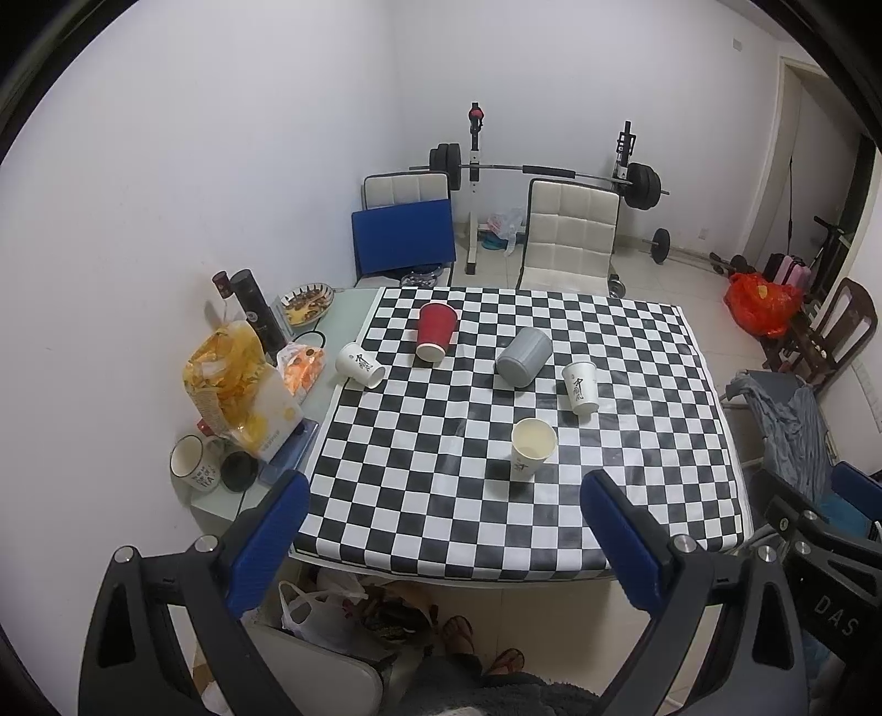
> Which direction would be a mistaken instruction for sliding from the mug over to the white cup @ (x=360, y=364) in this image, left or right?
left
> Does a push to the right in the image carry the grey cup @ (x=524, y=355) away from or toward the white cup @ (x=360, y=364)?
away from
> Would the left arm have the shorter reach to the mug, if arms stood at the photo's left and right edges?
yes
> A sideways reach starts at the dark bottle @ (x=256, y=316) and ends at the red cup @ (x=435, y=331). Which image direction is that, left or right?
right
